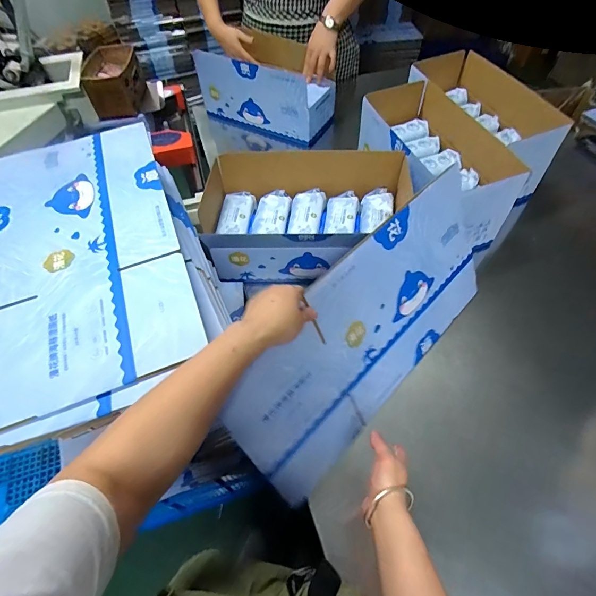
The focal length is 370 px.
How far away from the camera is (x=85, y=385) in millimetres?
447

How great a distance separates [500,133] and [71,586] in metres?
1.274

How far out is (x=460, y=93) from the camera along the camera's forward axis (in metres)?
1.175

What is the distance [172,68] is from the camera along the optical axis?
2080 mm

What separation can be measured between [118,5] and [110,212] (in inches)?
71.88

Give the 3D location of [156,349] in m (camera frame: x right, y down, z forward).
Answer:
(-0.180, 0.065, 0.467)

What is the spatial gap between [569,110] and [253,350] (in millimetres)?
2425

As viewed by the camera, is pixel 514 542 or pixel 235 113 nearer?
pixel 514 542

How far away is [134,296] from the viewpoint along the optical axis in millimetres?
516

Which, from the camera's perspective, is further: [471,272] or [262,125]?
[262,125]

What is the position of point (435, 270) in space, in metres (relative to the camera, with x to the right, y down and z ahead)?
(0.265, -0.053, 0.705)

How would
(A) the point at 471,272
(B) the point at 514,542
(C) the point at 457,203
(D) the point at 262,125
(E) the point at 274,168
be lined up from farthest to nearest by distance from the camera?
(D) the point at 262,125
(E) the point at 274,168
(A) the point at 471,272
(C) the point at 457,203
(B) the point at 514,542

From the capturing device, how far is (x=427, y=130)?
3.440 feet

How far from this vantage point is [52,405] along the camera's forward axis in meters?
0.436

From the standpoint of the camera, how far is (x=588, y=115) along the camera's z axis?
1.221 metres

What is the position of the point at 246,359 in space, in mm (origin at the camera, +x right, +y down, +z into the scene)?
(-56, 68, 402)

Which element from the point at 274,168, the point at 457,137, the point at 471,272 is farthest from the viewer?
the point at 457,137

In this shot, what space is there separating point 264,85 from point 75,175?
0.684 meters

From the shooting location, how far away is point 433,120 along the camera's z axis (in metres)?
1.066

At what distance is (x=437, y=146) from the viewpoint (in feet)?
3.313

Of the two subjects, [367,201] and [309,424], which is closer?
[309,424]

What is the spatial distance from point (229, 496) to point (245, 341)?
3.670ft

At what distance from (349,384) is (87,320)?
404 mm
